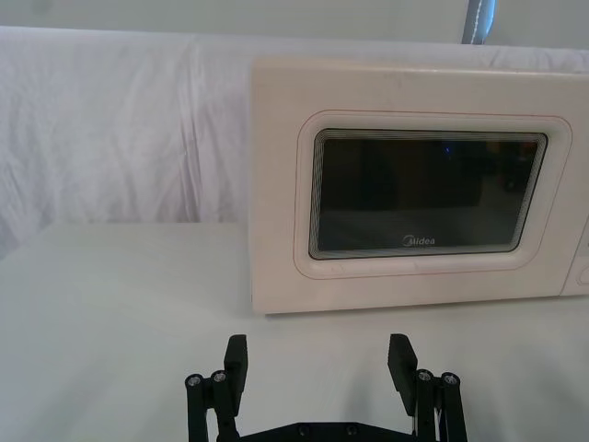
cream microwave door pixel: [428, 193]
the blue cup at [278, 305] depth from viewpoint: Not found.
